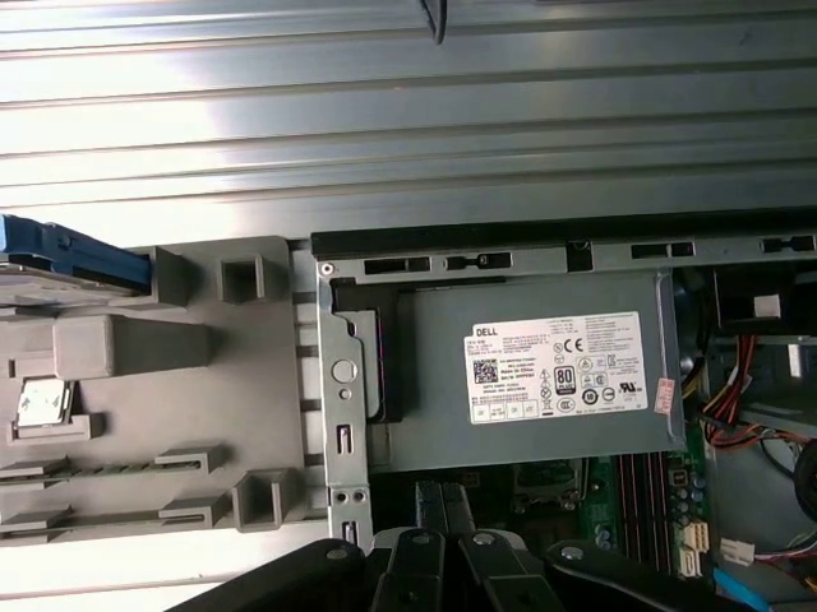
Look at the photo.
Operator: Which sits further from the lens, the power supply near <536, 384> or the disk near <77, 255>?
Robot: the disk
Operator: How wide is the power supply near <536, 384> from the gripper's point of view, in mm?
Robot: 78 mm
Operator: How far would I have to move to get from the disk near <77, 255> to the power supply near <536, 384> in a straight line, in mm?
Robot: 235 mm
Operator: length the power supply near <536, 384> please
(in mm)
Robot: 120 mm
